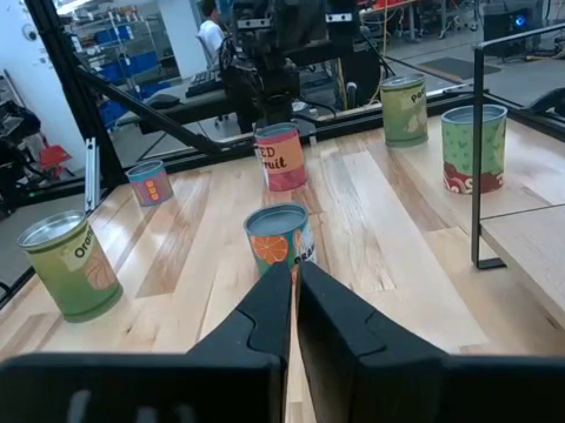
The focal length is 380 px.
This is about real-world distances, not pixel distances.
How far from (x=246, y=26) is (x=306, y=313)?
20.65 inches

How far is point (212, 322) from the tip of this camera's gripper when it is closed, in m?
0.254

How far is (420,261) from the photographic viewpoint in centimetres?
35.6

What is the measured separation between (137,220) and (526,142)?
57.1cm

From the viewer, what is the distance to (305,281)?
0.091 metres

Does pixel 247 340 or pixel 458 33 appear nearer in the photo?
pixel 247 340

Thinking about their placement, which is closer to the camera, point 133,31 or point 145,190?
point 145,190

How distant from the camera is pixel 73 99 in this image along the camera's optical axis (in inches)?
27.77

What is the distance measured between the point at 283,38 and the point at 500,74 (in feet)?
13.933

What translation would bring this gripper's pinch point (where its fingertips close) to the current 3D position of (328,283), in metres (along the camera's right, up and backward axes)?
(0.007, 0.003, 0.021)

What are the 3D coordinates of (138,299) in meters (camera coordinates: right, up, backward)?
(-0.154, -0.094, -0.398)

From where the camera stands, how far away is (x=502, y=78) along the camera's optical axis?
3890 mm

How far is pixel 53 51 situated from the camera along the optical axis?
2.188ft

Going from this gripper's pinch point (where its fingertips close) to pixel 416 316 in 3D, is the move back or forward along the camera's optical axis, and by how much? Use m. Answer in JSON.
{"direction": "forward", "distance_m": 0.190}

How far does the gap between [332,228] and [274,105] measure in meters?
0.353

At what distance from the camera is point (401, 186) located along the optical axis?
19.67 inches

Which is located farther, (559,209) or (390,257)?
(390,257)

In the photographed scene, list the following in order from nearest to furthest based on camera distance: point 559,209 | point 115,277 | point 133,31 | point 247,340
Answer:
point 247,340, point 559,209, point 115,277, point 133,31

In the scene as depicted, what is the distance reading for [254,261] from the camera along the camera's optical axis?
380mm

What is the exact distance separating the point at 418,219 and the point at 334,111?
1.488ft

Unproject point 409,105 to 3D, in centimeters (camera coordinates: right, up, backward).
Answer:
(19.0, 16.0, -59.0)

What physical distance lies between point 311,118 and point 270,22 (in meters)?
0.249

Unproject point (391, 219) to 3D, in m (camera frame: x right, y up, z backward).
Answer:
(0.121, -0.009, -0.435)

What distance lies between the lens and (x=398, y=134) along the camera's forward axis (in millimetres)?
616

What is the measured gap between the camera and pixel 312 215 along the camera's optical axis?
1.574ft

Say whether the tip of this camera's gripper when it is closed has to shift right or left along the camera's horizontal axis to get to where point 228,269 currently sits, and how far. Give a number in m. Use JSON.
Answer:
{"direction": "left", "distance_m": 0.062}

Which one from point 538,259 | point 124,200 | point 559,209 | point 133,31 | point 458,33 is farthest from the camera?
point 458,33
